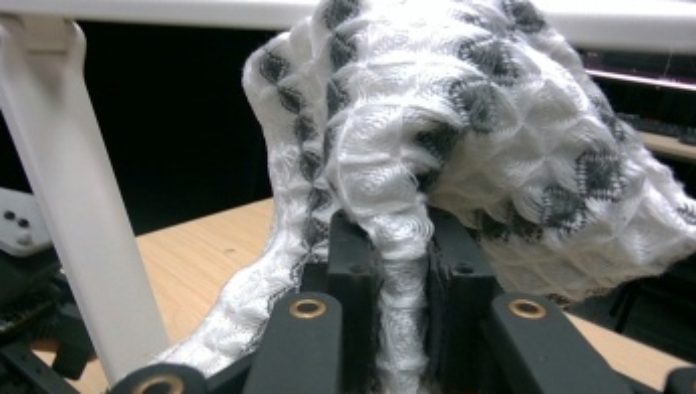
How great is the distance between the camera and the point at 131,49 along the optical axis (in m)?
1.216

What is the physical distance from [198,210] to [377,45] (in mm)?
1612

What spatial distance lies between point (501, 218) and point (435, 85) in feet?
0.125

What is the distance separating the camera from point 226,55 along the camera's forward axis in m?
1.484

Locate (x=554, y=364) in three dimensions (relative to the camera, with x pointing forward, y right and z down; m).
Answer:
(0.058, 0.028, 0.023)

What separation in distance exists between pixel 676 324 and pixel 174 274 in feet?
6.329

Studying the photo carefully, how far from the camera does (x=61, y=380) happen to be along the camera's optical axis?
0.706 feet

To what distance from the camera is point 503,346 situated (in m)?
0.065

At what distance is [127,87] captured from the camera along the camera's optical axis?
124.4 centimetres

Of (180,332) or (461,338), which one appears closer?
(461,338)

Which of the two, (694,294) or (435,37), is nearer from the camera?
(435,37)

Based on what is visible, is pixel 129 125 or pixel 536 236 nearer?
pixel 536 236

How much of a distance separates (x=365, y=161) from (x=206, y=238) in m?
0.585

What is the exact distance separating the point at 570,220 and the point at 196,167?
61.20 inches

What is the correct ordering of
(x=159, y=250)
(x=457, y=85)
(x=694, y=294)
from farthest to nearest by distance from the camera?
(x=694, y=294), (x=159, y=250), (x=457, y=85)

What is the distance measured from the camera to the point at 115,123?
124.9 cm

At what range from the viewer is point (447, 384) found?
0.077 m

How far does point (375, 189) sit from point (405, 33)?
3.3 cm

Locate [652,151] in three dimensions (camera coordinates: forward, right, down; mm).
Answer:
(1371, 964, -143)

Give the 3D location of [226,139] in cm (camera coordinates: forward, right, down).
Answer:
(160.8, -44.4, -20.8)

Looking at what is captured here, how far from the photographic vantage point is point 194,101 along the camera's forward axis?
1442 mm

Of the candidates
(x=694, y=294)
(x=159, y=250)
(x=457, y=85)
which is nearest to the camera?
(x=457, y=85)

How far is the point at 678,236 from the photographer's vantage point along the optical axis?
93mm
